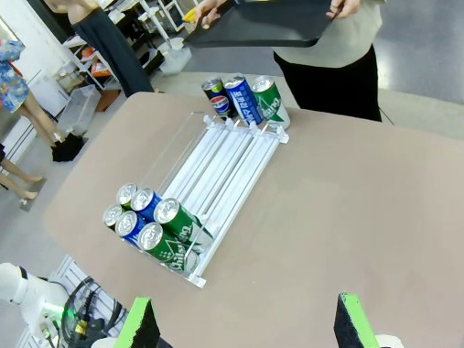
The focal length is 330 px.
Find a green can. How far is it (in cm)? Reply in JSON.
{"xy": [176, 219], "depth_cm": 55.5}
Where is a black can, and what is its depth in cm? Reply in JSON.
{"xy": [212, 86], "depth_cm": 76.4}
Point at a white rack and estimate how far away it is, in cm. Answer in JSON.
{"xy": [214, 176], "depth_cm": 75.9}
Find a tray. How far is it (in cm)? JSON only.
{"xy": [285, 17], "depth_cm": 66.8}
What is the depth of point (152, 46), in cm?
309.2
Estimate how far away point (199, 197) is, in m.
0.742
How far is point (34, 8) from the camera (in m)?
2.945
